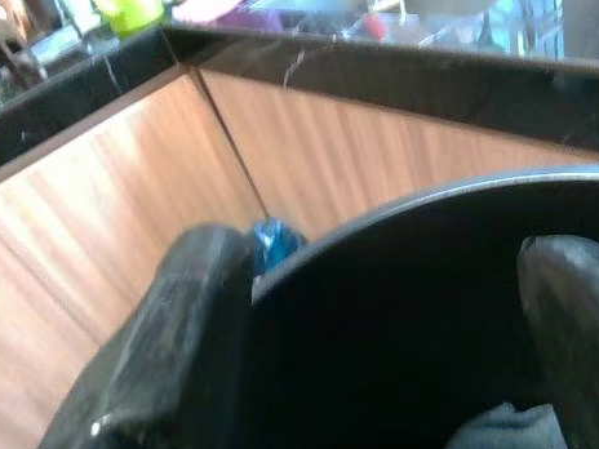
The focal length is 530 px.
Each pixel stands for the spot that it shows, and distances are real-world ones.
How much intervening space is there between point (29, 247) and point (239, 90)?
1.453 ft

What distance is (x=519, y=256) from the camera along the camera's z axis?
98 mm

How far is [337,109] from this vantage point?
2.485 ft

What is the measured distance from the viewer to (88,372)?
0.220ft

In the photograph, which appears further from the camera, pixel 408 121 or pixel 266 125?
pixel 266 125

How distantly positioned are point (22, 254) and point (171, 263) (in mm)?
938

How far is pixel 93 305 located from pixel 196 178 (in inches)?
11.29

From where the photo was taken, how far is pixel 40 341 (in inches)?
37.02

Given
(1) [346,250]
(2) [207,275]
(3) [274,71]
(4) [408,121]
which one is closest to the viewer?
(2) [207,275]

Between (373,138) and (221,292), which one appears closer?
(221,292)

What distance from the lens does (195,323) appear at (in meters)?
0.067

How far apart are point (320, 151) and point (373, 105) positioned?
185mm

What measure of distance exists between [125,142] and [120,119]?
0.040 meters

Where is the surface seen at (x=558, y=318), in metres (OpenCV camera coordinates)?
(0.042, 0.015, 0.082)

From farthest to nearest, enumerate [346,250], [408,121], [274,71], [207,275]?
[274,71] > [408,121] > [346,250] > [207,275]

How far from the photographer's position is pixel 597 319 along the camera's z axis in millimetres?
69

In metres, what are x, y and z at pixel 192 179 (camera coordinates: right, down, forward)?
(-0.190, -0.081, 0.966)

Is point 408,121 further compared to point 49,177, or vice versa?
point 49,177

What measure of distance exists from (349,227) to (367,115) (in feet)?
1.686

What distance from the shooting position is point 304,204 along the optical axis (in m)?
0.991

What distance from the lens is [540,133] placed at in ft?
1.569

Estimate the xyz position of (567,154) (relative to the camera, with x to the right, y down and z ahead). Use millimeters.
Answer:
(249, -65, 468)

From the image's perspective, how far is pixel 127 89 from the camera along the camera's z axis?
1014 millimetres
